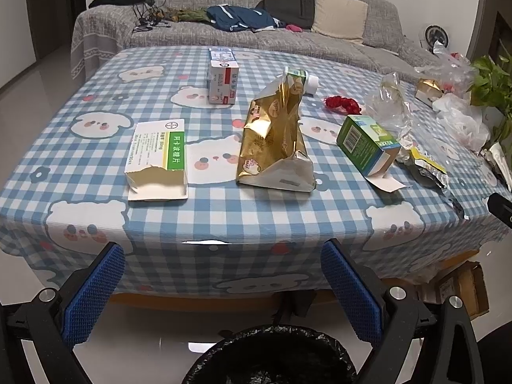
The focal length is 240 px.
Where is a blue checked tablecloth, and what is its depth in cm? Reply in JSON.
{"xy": [184, 223], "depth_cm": 21.8}
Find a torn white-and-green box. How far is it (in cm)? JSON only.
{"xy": [159, 158], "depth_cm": 24.3}
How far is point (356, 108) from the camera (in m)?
0.37
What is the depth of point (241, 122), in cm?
34.1
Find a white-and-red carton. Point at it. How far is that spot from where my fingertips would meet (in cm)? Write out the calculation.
Where the fingertips would meet: at (221, 241), depth ≈ 13.1 cm
White-and-red carton: at (223, 81), depth ≈ 34.7 cm
Forward = object depth - fingertip depth = 34.7 - 13.1 = 21.6 cm
Right of the fingertips ≈ 0.2 cm
Down from the fingertips ≈ -18.0 cm
Distance = √(forward² + right² + down²) = √(21.6² + 0.2² + (-18.0)²) = 28.1 cm
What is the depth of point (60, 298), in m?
0.06
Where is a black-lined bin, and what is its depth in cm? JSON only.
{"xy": [265, 379], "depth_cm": 38.9}
